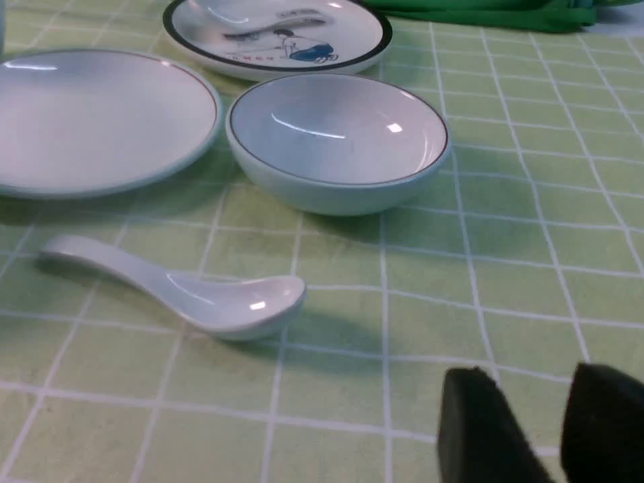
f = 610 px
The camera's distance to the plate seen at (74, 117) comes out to 16 inches.
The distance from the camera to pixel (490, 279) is 13 inches.
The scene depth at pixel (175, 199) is 14 inches.
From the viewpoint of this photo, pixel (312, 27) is 22 inches away.
